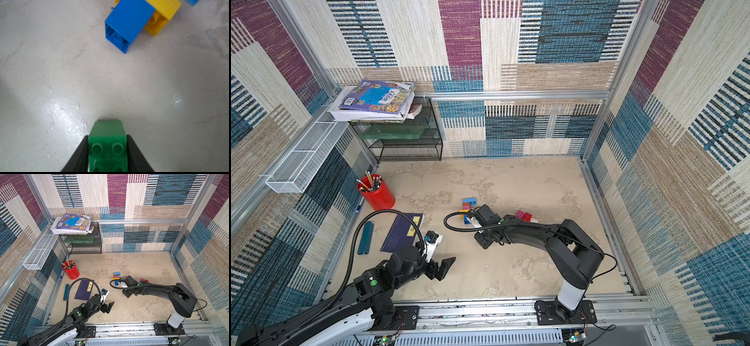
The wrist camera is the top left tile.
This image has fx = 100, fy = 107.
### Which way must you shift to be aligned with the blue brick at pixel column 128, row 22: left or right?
right

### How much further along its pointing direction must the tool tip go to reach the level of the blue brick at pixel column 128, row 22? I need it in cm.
4.7 cm

